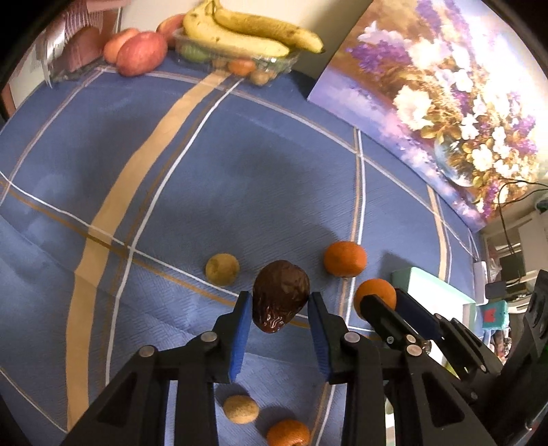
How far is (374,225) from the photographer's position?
0.233 metres

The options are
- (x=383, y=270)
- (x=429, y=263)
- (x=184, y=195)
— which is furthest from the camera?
(x=429, y=263)

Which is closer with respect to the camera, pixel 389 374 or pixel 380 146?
pixel 389 374

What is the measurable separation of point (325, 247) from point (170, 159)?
17.0 centimetres

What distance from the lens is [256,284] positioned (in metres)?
0.122

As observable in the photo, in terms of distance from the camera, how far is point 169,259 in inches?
5.67

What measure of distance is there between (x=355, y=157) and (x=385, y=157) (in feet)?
0.275

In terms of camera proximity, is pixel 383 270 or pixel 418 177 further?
pixel 418 177

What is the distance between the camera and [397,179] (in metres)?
0.289

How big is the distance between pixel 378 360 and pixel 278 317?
0.066m

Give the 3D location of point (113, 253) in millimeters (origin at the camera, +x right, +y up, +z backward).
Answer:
(-127, -9, -126)

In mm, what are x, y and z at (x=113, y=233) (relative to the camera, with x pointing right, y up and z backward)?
(-129, 6, -130)

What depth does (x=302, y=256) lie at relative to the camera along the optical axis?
18.8cm

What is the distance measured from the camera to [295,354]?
16.0 centimetres

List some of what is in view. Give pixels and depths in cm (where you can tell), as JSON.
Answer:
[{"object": "dark brown wrinkled fruit", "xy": [280, 299], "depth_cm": 11.5}, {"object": "orange", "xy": [288, 433]}, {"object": "small yellowish fruit", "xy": [222, 269], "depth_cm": 14.3}]

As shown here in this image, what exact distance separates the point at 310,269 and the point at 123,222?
0.548 feet

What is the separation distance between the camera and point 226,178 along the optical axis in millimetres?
180

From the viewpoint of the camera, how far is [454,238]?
1.091ft
